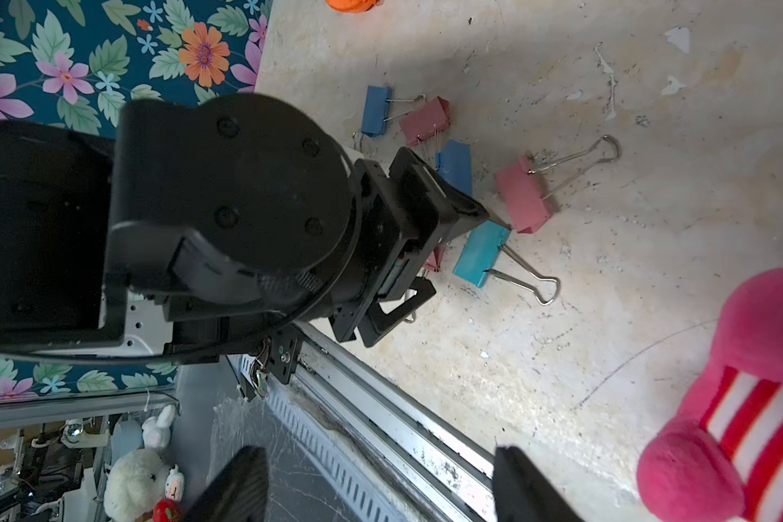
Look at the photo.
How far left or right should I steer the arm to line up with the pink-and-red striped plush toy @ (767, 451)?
15.5 cm to the right or so.
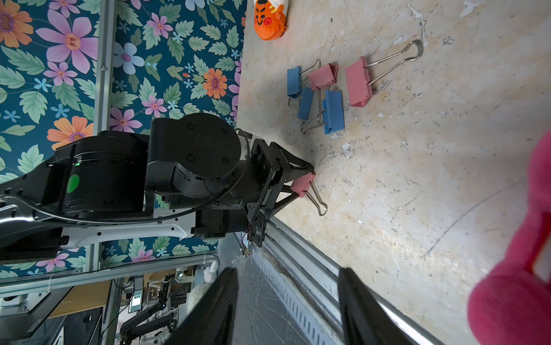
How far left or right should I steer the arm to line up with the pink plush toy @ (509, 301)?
10.4 cm to the right or so.
